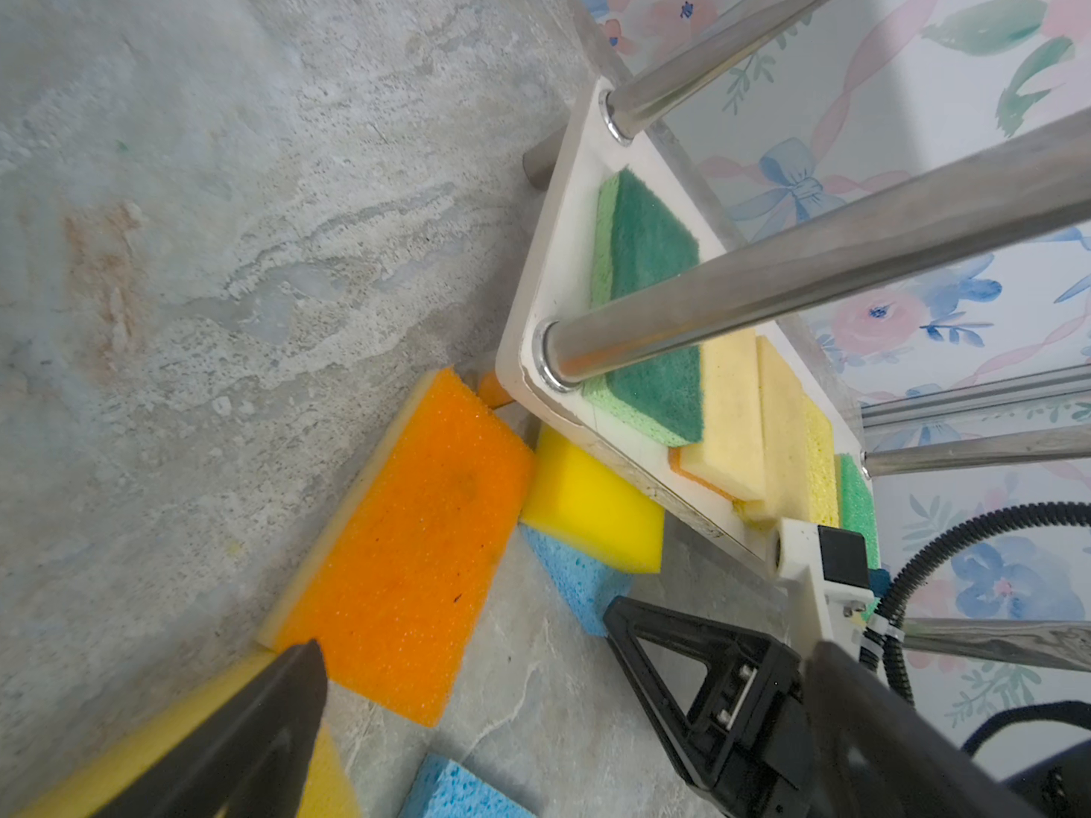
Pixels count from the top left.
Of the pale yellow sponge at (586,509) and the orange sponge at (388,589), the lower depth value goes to the orange sponge.
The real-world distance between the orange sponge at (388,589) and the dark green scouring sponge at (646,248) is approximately 180 millimeters.
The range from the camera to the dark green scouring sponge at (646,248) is 245 millimeters.
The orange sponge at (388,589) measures 69 millimeters across.
